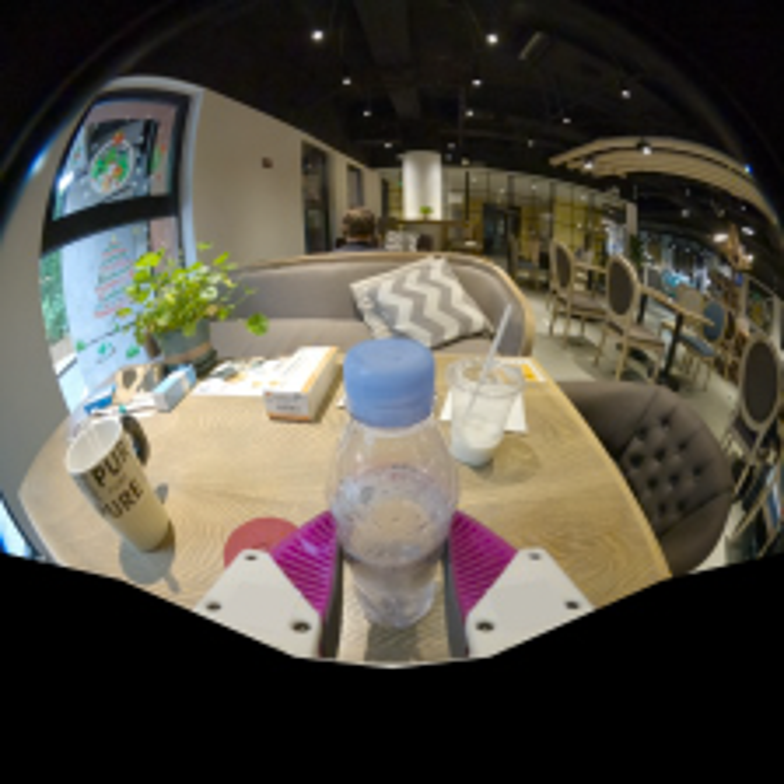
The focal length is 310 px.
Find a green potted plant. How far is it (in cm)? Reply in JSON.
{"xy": [176, 309], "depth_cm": 48.3}
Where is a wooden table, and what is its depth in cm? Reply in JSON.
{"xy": [246, 463], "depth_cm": 35.6}
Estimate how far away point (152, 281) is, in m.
0.46
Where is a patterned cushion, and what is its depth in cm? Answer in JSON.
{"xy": [421, 302], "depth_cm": 121.6}
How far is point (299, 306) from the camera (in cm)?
150.8
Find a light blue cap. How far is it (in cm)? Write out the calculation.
Location: (390, 379)
Edge pixels: (344, 381), (432, 381)
Apparent size = 432 − 344 = 88 px
Real size ≈ 2.7 cm
Depth = focal length × real size ÷ apparent size = 310 × 2.7 ÷ 88 = 9.5 cm
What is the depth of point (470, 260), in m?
1.36
